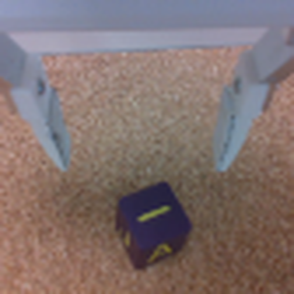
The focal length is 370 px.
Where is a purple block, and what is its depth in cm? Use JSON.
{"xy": [152, 222], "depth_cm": 21.1}
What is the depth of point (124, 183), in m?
0.267
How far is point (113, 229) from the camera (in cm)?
24.6
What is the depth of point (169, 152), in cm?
28.8
